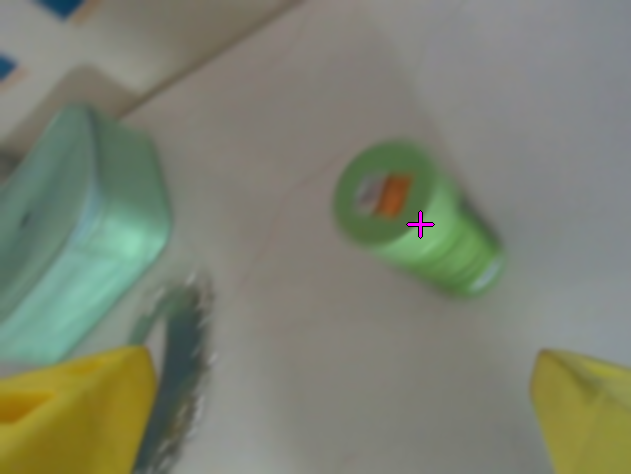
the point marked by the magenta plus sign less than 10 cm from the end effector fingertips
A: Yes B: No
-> A
